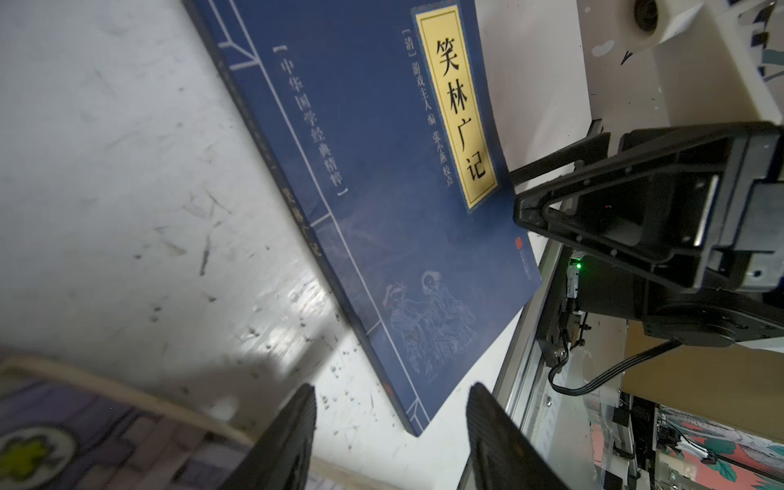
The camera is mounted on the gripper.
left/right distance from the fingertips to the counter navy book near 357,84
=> Something like 0.4 inches left.
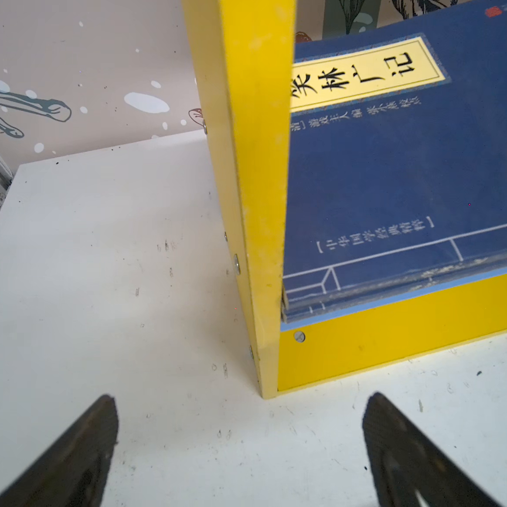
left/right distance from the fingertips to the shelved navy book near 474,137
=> Something like 4.3 inches right.
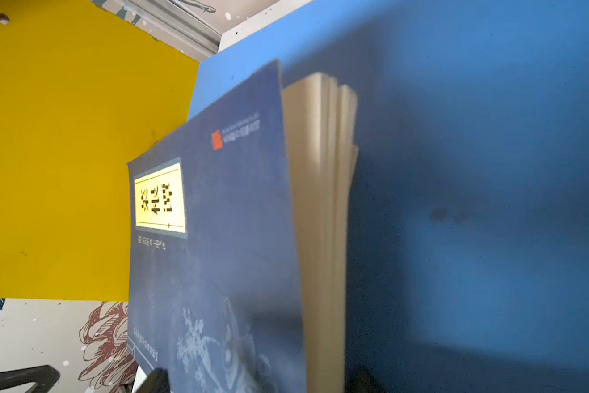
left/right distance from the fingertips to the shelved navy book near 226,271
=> Something like 0.4 inches left.
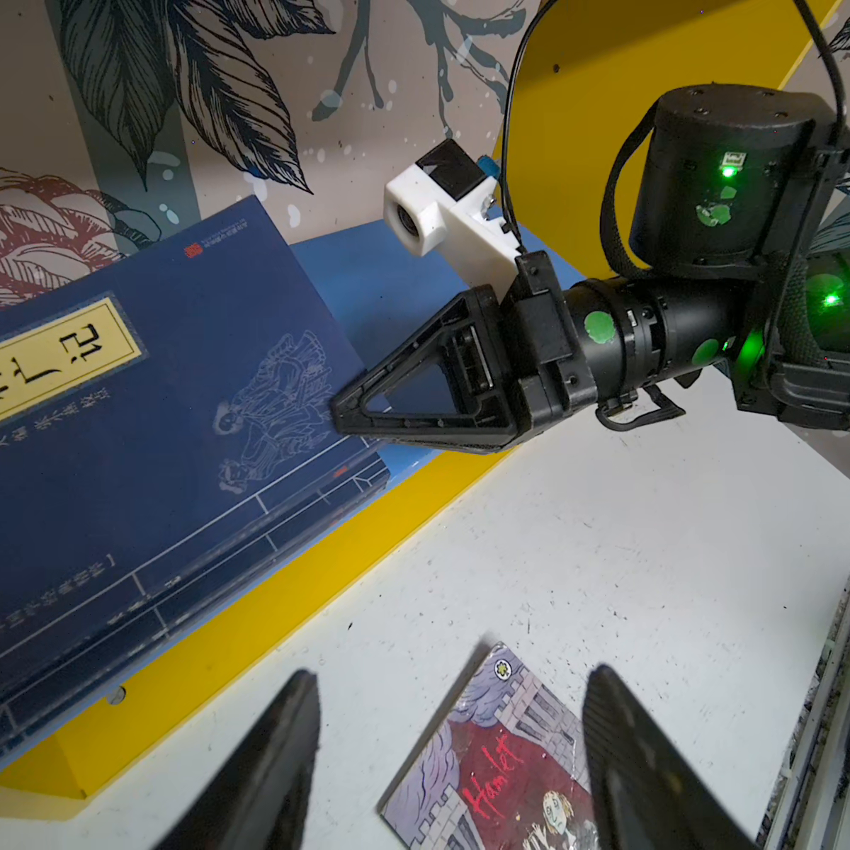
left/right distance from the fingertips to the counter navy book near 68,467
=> Something like 5.9 inches left.
